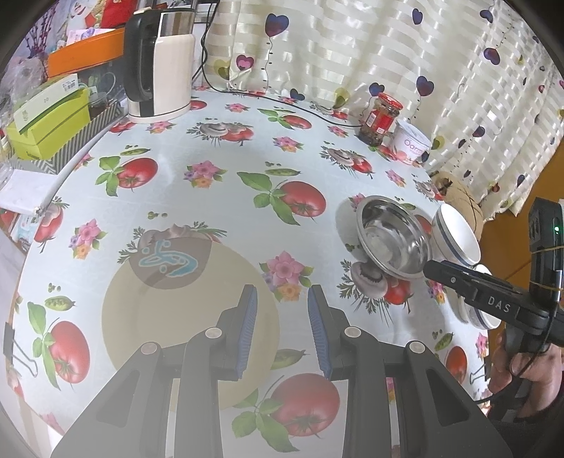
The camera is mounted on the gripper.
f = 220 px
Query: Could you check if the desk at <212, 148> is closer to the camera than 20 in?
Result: yes
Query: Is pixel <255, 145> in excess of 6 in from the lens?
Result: yes
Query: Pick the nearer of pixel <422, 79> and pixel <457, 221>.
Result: pixel <457, 221>
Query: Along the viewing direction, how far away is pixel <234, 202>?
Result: 10.3 in
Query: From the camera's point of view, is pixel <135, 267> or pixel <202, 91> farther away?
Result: pixel <202, 91>
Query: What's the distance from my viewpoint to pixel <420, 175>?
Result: 18.7 in
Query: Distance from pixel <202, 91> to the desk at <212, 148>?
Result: 11.8 in
